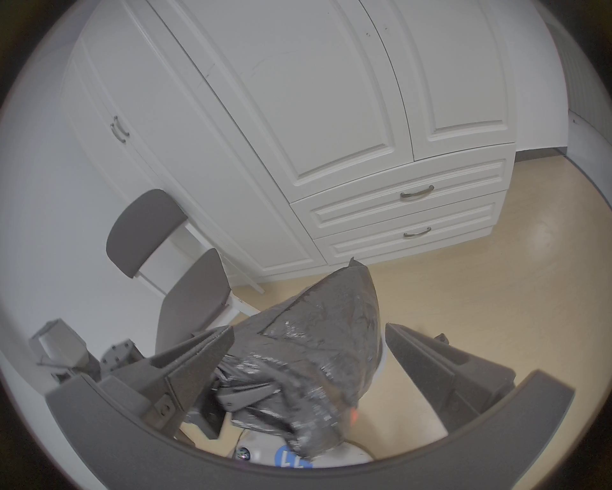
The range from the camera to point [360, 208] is 51.7 cm.
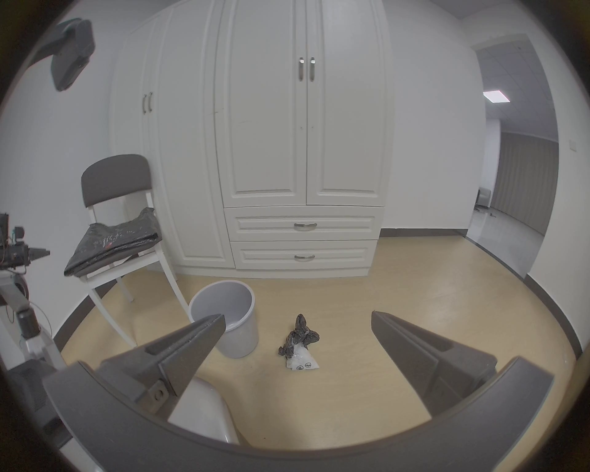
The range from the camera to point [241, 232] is 79.2 cm.
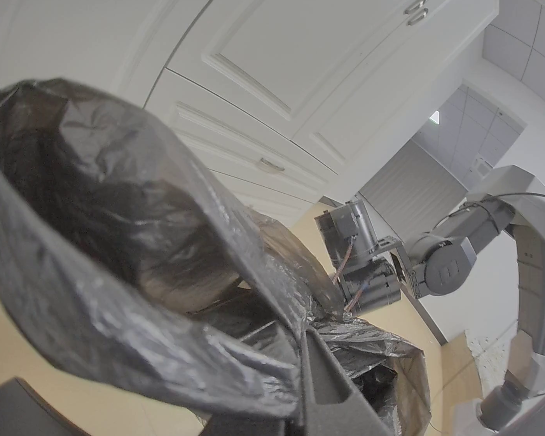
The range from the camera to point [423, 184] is 497.9 cm.
